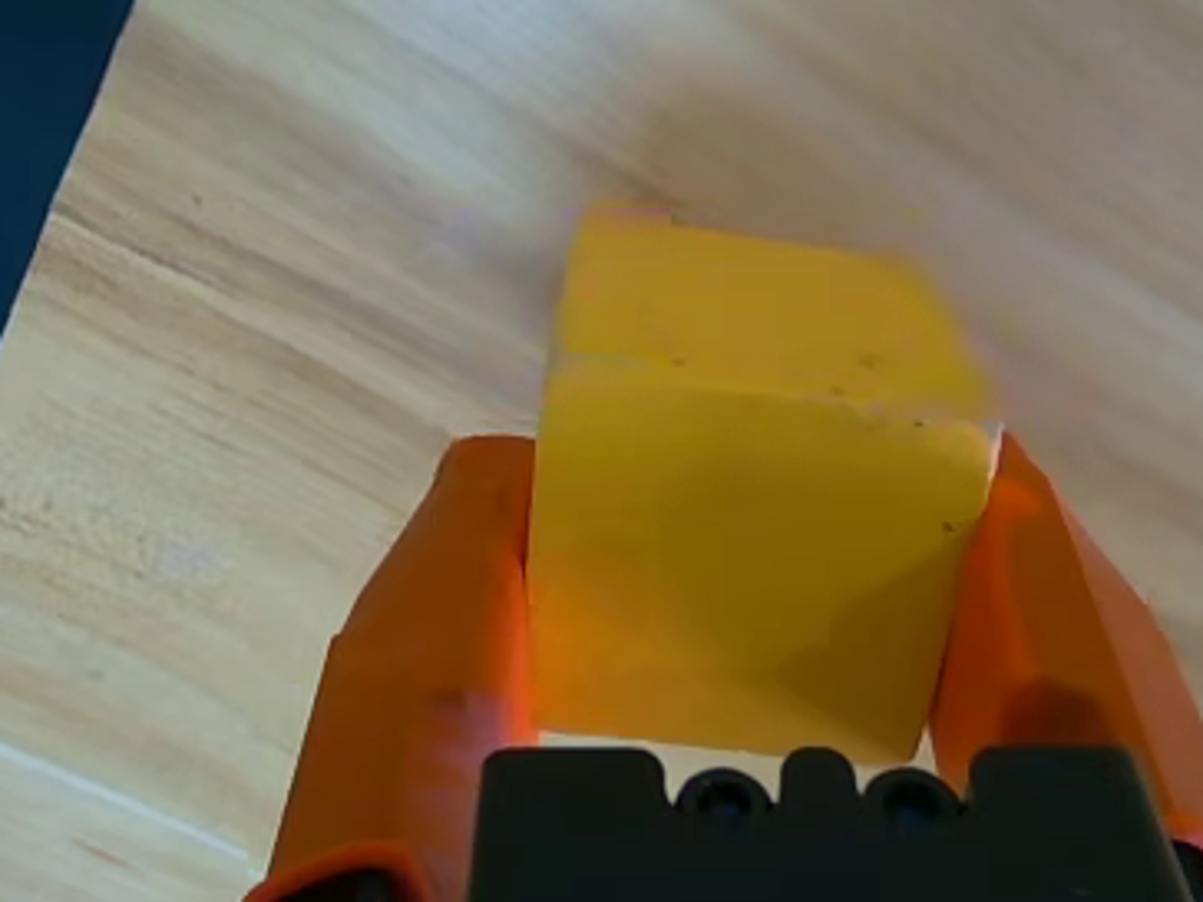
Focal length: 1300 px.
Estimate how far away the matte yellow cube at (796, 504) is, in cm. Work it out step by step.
True size ≈ 4.1 cm
Endpoints: (541, 462), (965, 533)
Size in the image = √((965 - 541)² + (533 - 462)²) = 430 px
Distance from the camera = focal length · true size / size in the image = 1300 · 4.1 / 430 = 12.4 cm
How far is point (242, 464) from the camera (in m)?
0.185
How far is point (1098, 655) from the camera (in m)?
0.105
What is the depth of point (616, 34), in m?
0.154
